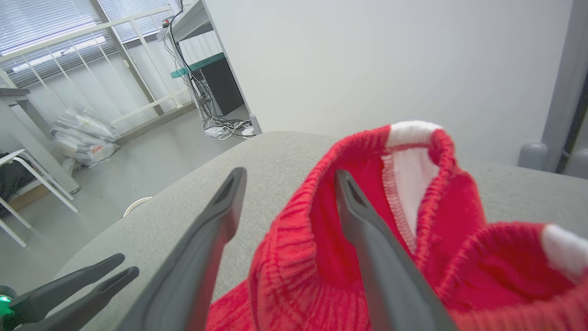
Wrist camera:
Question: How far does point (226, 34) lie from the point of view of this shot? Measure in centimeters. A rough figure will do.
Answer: approx. 88 centimetres

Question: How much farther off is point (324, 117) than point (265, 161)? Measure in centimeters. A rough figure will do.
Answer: approx. 35 centimetres

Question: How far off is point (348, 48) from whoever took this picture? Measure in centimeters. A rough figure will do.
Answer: approx. 56 centimetres

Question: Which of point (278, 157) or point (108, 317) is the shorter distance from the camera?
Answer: point (108, 317)

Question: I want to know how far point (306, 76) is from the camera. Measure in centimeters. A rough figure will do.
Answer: approx. 72 centimetres

